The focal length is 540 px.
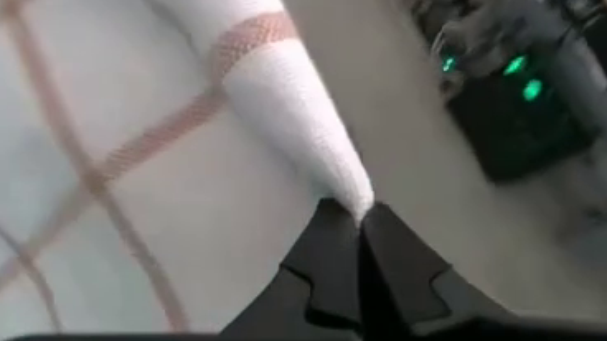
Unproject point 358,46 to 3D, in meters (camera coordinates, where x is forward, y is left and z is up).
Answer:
(2.392, -0.246, 0.559)

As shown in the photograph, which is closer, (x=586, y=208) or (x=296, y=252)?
(x=296, y=252)

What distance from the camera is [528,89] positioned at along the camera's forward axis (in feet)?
8.019

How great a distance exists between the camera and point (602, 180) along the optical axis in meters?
3.002

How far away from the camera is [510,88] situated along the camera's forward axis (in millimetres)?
2484

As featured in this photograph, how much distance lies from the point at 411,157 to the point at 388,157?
5.87 inches

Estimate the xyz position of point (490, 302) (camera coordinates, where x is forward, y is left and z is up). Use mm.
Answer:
(69, -23, -16)

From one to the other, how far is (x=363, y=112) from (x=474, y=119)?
704 millimetres

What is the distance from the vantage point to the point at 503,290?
2149 millimetres

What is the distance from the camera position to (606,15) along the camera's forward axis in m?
2.487

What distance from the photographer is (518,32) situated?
2578 millimetres

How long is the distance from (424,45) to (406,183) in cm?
101.0

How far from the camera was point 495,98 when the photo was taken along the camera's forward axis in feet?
8.267

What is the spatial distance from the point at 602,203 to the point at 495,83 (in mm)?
1030

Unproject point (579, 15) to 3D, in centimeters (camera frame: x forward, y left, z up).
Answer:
(256.9, -133.2, 75.1)

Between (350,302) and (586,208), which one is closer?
(350,302)

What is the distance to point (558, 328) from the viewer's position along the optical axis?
0.128 feet

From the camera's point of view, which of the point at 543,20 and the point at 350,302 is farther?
the point at 543,20

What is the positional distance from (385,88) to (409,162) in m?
0.379

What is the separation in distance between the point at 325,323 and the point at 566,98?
2601 millimetres

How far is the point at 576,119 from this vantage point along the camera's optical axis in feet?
7.737
